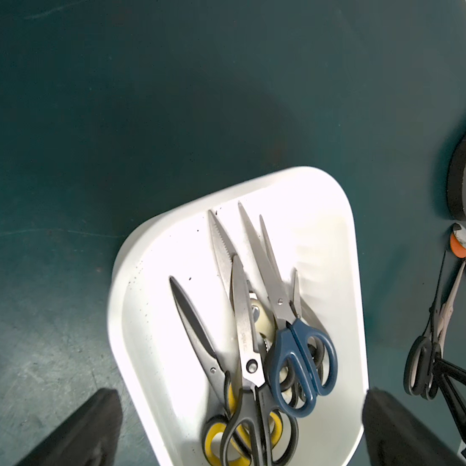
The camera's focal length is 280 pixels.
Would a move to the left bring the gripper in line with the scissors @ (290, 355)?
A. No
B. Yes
A. No
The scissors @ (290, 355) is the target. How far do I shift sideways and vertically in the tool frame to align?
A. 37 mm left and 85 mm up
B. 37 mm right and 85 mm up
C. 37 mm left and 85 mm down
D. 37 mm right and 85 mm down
D. 37 mm right and 85 mm down
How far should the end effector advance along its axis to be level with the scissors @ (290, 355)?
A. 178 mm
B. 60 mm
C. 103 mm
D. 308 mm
C. 103 mm
